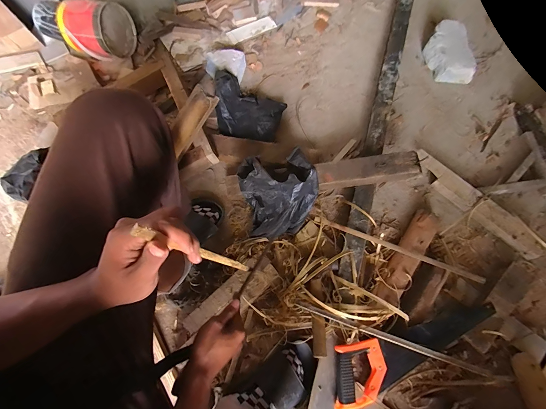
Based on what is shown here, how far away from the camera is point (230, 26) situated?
3.172 feet

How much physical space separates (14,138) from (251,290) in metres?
0.90

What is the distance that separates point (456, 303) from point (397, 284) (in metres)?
0.17

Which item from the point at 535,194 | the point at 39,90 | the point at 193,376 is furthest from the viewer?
the point at 39,90

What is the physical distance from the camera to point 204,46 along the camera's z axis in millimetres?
951

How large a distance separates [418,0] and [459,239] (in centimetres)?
92.0

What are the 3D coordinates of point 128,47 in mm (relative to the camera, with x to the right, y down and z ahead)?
(-497, -541, 917)

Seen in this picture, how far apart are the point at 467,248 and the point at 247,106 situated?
75.5 cm

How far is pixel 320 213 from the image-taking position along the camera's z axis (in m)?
0.75

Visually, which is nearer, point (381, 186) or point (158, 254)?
point (158, 254)

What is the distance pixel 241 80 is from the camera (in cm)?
90.7

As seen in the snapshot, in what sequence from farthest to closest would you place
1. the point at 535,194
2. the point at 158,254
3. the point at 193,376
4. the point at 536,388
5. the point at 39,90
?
the point at 39,90 > the point at 535,194 > the point at 536,388 > the point at 193,376 > the point at 158,254

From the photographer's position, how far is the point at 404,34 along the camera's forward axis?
3.048ft

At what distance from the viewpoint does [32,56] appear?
2.952 feet

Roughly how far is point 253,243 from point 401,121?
62.4 cm

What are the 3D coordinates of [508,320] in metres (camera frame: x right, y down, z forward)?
(0.590, 0.292, 0.667)

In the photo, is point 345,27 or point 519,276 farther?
point 345,27

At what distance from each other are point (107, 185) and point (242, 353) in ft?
1.75

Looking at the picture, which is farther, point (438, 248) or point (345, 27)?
point (345, 27)

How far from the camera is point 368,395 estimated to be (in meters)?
0.57

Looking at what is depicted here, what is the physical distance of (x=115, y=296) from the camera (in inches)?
10.54

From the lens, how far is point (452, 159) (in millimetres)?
832

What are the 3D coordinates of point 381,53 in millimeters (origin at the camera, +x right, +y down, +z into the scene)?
(376, -525, 923)
